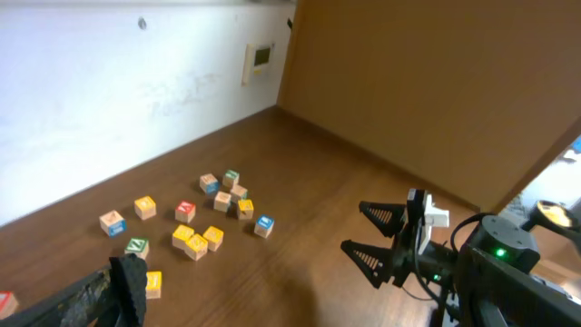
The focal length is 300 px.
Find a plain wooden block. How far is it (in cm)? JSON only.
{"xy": [156, 273], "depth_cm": 49.3}
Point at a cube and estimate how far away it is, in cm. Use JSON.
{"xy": [143, 205], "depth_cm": 59.8}
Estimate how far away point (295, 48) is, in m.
1.041
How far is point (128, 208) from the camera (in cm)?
62.0
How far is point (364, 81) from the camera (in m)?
0.958
